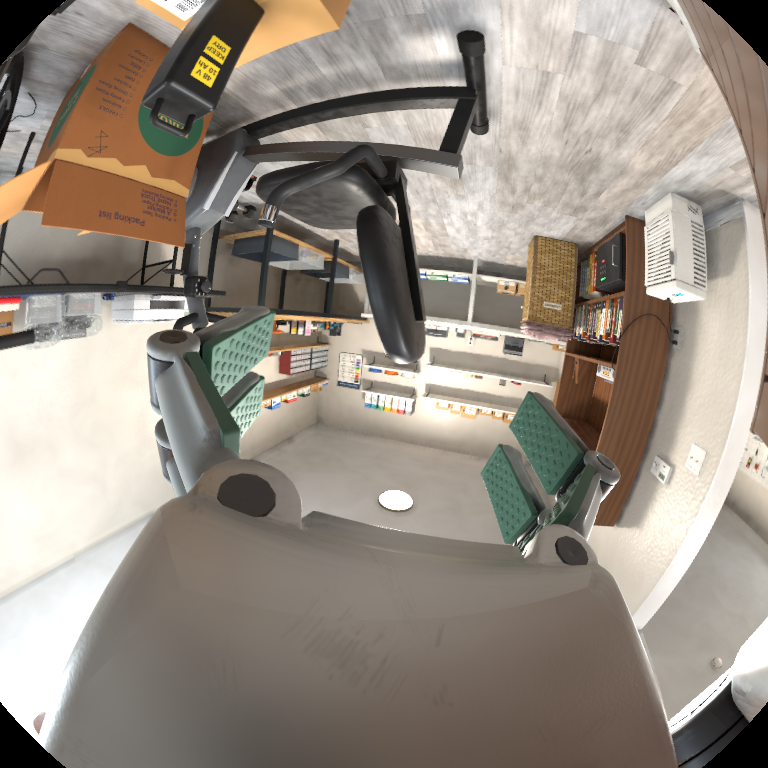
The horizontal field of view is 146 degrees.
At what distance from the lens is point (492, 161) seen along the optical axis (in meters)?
1.03

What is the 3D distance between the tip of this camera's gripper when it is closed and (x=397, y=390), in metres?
3.96

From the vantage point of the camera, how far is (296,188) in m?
0.47

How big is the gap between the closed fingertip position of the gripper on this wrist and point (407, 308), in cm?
56.3

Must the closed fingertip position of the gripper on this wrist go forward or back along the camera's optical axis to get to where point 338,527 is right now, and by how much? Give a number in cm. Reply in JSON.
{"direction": "back", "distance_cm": 8.8}

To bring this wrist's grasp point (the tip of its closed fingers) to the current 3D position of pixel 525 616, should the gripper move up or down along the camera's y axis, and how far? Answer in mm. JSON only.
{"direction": "down", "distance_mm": 22}

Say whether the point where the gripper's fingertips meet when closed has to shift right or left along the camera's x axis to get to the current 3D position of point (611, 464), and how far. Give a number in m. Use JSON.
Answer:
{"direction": "right", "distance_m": 0.074}

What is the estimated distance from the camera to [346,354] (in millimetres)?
4216

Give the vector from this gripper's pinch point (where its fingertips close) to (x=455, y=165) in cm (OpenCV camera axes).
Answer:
(17.9, -56.4, 48.0)

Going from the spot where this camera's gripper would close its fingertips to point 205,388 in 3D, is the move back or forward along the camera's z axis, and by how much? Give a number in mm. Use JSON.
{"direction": "back", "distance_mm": 74}

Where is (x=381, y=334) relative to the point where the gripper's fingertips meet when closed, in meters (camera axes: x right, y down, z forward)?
(-0.008, -0.111, 0.491)

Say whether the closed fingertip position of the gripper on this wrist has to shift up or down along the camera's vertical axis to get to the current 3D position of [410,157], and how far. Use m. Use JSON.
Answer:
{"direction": "up", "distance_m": 0.608}

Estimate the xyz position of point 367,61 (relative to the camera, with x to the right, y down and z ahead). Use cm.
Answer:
(-4.8, -94.6, 51.3)

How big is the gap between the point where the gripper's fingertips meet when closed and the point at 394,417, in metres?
4.06

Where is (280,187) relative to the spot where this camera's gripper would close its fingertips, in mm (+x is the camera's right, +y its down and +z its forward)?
(-198, -378, 330)

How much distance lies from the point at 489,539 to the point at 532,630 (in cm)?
266.2

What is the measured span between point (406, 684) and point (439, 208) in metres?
2.11

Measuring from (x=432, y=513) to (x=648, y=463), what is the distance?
6.142ft

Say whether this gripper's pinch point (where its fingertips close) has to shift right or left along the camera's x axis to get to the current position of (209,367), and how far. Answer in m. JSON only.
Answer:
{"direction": "left", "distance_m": 0.052}

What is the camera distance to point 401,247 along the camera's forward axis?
70.6 centimetres
